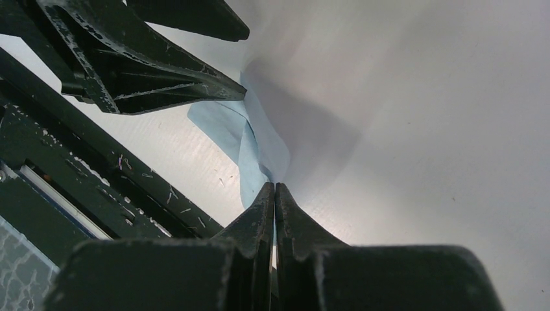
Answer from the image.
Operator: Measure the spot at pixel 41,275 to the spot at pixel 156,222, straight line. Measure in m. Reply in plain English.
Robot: The spot at pixel 41,275 and the spot at pixel 156,222 sit about 0.163 meters from each other.
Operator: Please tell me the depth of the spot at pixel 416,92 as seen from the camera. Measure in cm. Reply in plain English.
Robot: The camera is separated from the spot at pixel 416,92 by 20.2 centimeters.
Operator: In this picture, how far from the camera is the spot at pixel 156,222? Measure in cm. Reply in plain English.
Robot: Measured from the camera, the spot at pixel 156,222 is 26.5 centimeters away.
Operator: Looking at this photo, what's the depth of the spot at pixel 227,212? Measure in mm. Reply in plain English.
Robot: Seen from the camera, the spot at pixel 227,212 lies at a depth of 248 millimeters.
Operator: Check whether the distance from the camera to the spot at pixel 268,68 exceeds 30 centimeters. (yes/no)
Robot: no
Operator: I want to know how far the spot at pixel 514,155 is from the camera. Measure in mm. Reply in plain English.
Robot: Seen from the camera, the spot at pixel 514,155 lies at a depth of 194 millimeters.
